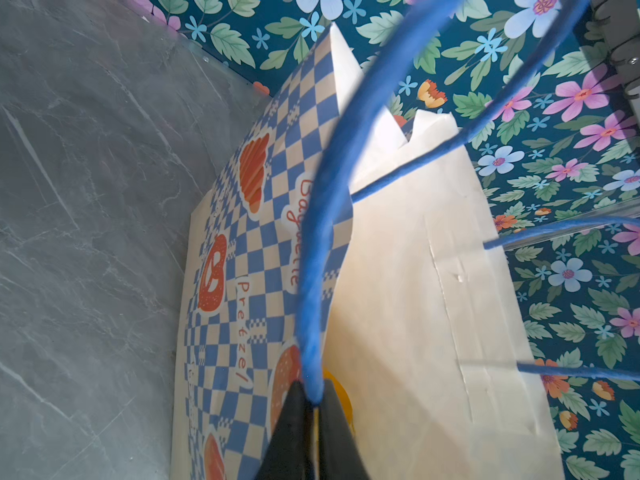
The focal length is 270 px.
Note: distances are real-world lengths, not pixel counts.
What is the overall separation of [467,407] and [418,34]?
0.217m

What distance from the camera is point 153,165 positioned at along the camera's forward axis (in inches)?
13.30

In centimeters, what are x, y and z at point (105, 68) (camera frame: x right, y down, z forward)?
(-27.3, -20.4, 33.8)

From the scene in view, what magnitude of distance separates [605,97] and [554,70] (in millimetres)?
118

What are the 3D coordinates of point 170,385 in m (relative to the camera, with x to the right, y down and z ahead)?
(-0.160, 0.146, 0.284)

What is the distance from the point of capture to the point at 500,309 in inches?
7.34

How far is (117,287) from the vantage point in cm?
28.2

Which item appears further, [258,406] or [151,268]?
[151,268]

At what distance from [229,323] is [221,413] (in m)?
0.042

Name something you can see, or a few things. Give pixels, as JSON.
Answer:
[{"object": "blue cord handle", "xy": [314, 270]}]

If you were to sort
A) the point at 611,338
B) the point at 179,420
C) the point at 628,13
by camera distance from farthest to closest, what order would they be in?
the point at 611,338, the point at 628,13, the point at 179,420

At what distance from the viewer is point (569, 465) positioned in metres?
0.673

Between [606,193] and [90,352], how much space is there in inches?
41.37

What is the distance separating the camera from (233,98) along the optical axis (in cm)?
45.2

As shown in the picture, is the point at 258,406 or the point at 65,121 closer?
the point at 258,406

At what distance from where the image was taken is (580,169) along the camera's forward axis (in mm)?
618

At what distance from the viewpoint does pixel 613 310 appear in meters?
0.693

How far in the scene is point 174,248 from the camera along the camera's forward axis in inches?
12.81
